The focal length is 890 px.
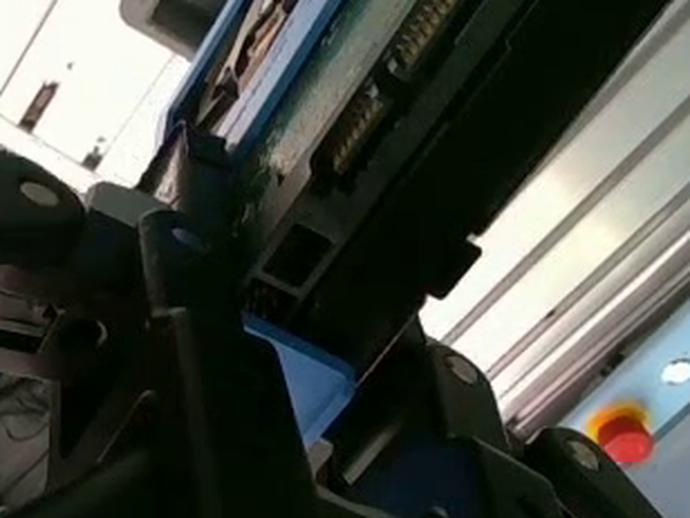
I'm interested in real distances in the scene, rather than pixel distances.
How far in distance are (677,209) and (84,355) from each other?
478 millimetres

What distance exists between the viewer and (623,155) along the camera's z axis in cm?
51.0

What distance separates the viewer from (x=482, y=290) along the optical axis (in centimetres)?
54.6

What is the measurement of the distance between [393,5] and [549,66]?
0.070 feet

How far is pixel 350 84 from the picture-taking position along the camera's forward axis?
0.382 feet

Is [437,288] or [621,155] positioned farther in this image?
[621,155]

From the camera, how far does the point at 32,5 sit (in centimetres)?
43.3

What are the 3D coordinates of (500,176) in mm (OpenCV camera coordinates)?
(19, -10, 115)

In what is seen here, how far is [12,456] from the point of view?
163.5cm

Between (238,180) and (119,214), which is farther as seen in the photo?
(238,180)

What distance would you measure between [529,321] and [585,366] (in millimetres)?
52

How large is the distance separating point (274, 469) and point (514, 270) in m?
0.47

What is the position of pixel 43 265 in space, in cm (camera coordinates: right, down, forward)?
(-3.7, 0.1, 10.5)

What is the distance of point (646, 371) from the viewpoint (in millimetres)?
541

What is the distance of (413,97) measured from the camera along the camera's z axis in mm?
112

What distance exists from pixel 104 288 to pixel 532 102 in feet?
0.19

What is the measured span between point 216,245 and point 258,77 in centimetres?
4.7

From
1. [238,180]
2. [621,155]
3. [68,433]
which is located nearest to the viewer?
[68,433]

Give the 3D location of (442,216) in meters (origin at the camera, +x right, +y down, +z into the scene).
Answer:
(0.012, -0.005, 0.118)

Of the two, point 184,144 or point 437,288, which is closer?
point 437,288

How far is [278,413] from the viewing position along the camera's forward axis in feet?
0.29

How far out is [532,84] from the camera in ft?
0.36

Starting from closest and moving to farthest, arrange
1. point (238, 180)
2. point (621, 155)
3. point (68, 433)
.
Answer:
point (68, 433), point (238, 180), point (621, 155)
